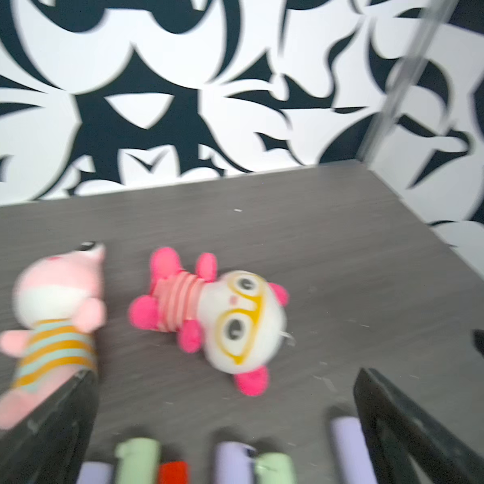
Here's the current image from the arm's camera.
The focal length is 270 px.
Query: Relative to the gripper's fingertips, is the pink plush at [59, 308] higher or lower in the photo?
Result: higher
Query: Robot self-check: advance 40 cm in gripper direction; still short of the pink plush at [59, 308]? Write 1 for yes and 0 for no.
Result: 0
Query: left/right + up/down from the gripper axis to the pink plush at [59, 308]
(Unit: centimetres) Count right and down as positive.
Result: [-18.8, 12.7]
